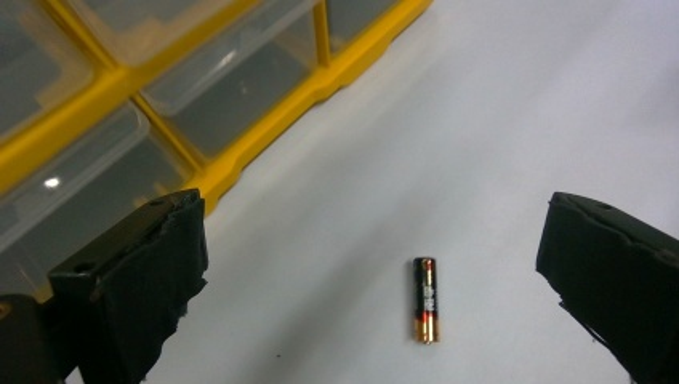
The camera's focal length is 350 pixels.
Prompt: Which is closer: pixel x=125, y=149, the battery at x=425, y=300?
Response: Pixel x=125, y=149.

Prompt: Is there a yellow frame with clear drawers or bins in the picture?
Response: Yes, a yellow frame with see-through drawers or bins is at the upper left.

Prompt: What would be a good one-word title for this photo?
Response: Battery

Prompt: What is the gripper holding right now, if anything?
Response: Nothing; its jaws are open

